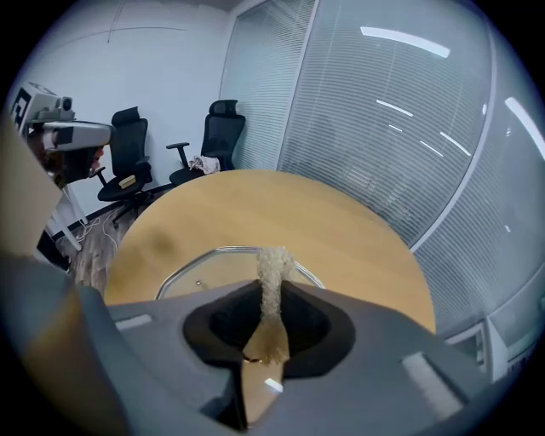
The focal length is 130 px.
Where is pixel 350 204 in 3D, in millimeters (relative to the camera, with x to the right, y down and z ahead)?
(378, -64, 585)

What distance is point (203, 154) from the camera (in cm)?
125.2

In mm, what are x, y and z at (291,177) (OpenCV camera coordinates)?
(95, -222, 688)

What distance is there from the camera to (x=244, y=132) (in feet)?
3.71

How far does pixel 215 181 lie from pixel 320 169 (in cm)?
64.6

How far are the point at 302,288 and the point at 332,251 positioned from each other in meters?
0.28

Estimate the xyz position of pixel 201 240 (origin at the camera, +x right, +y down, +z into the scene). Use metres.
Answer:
(-0.163, 0.051, 0.263)

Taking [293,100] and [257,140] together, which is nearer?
[293,100]

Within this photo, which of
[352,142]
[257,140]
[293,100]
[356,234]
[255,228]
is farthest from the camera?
[257,140]

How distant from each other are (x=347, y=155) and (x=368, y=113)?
0.26m

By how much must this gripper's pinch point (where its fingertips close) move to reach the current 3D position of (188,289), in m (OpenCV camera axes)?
(-0.138, 0.068, 0.071)

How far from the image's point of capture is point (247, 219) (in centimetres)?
35.1

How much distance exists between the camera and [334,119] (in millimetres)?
602

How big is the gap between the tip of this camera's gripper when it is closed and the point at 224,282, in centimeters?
14.2

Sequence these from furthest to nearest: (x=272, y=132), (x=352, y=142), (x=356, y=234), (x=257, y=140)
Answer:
(x=257, y=140) > (x=272, y=132) > (x=352, y=142) > (x=356, y=234)

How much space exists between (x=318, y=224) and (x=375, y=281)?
9.25 inches

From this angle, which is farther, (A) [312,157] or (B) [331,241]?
(A) [312,157]

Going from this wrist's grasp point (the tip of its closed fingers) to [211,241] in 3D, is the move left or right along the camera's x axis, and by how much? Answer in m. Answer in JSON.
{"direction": "left", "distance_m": 0.133}

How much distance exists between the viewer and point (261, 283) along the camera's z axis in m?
0.10

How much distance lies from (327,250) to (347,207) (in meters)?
0.34

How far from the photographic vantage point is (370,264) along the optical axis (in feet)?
1.01

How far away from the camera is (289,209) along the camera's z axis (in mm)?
434

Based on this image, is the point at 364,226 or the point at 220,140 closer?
the point at 364,226

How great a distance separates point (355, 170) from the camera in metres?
0.64

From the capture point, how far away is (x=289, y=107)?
2.375 ft

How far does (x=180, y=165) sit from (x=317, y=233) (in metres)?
2.00

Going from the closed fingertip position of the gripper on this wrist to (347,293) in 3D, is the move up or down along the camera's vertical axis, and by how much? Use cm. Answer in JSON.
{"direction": "down", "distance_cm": 11.0}
